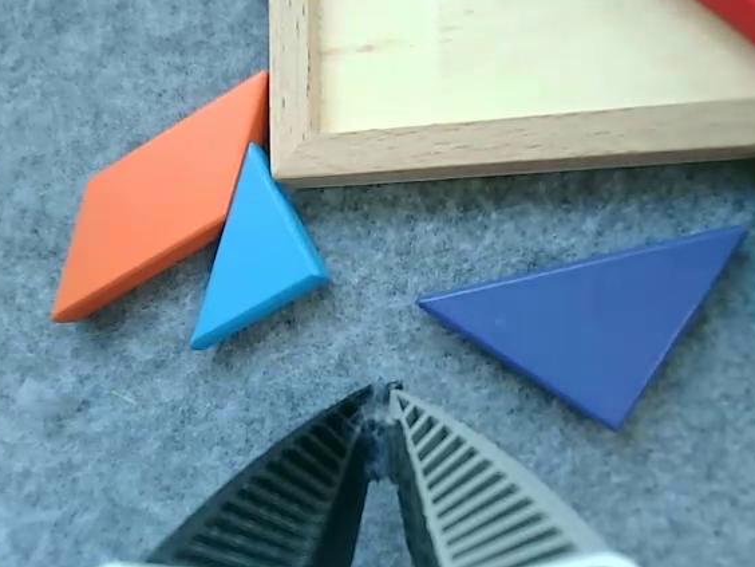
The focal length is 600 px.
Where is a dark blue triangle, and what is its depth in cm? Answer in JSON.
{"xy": [589, 327], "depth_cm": 11.9}
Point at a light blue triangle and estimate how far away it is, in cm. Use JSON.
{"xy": [268, 263], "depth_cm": 13.2}
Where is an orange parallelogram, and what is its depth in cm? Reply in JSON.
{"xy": [158, 204], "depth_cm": 13.7}
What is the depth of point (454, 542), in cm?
8.2
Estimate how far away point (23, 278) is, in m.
0.15
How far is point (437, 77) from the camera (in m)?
0.13
